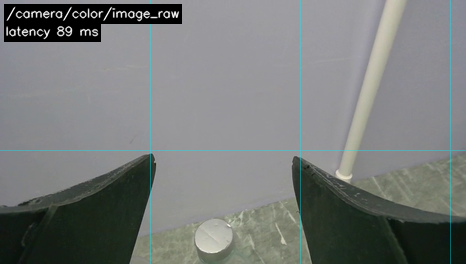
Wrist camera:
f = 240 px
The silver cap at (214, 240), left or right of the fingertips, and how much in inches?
left: 0.3 inches
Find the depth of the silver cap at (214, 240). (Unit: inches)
7.7 inches
